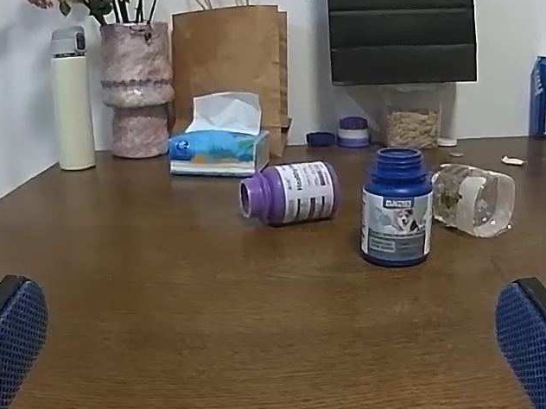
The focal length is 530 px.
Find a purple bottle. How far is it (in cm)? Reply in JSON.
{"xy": [284, 193], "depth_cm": 54.5}
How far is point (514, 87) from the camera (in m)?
0.999
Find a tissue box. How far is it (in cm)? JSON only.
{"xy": [208, 150], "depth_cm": 77.5}
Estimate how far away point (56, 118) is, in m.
0.833
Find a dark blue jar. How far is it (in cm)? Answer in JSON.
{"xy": [395, 217], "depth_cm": 44.0}
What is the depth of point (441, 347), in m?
0.318
